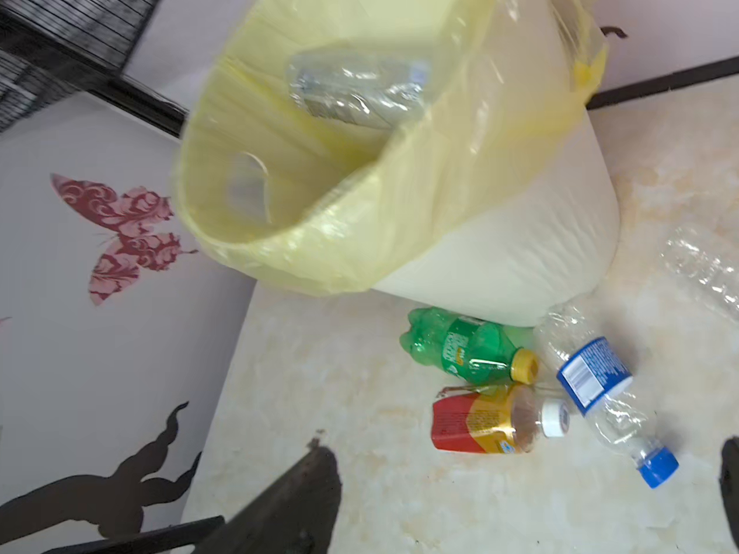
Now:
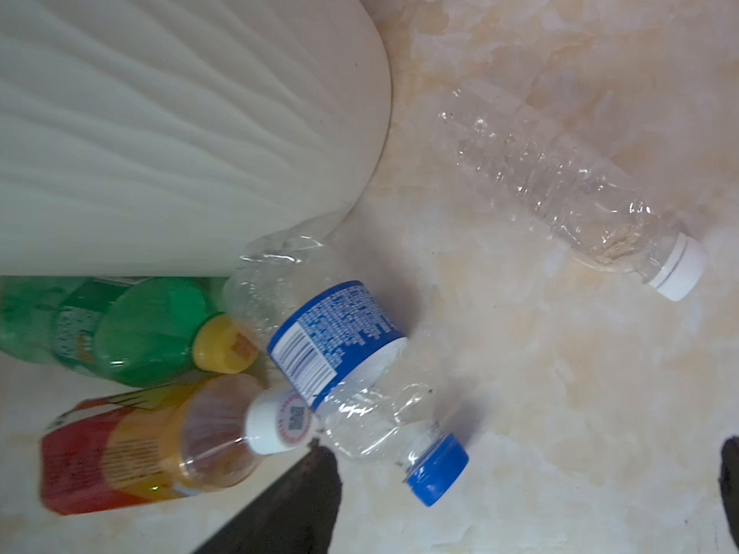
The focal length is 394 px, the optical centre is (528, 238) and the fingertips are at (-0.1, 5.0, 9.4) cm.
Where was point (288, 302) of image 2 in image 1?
[576, 343]
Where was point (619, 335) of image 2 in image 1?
out of view
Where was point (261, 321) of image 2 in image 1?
[560, 352]
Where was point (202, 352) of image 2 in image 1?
[515, 368]
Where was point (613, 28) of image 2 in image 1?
out of view
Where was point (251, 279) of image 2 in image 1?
[553, 327]
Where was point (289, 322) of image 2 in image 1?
[575, 355]
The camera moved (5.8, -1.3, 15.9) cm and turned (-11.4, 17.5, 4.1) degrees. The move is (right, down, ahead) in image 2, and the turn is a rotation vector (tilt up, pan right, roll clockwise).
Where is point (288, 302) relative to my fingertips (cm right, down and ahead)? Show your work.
Same point in image 1: (576, 343)
Lens distortion: small
Without the rotation = (576, 343) rotated by (11.4, -17.5, -4.1) degrees = (459, 263)
Disparity in x = 459 - 288 = 171 px
Pixels from centre = 459 - 528 = -69 px
Depth = (focal length · move right - pixels from centre · move ahead) / disparity = (394 · 5.8 - (-69) · 15.9) / 171 = (2285.2 - (-1097.1)) / 171 = 3382.3 / 171 = 19.8 cm
Right of the camera ≈ -12.1 cm
Down from the camera ≈ 3.0 cm
Offset = (right, down, depth) - fingertips = (-12.1, 3.0, 19.8) - (-0.1, 5.0, 9.4) = (-12.0, -2.0, 10.4) cm
Between the fingers? no
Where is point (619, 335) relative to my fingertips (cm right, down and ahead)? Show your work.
Same point in image 1: out of view, so can't triangulate
Depth by eye ≈ 22.6 cm
Right of the camera ≈ 5.2 cm
Down from the camera ≈ 5.2 cm
Offset = (right, down, depth) - fingertips = (5.2, 5.2, 22.6) - (-0.1, 5.0, 9.4) = (5.3, 0.2, 13.2) cm
Between the fingers? no
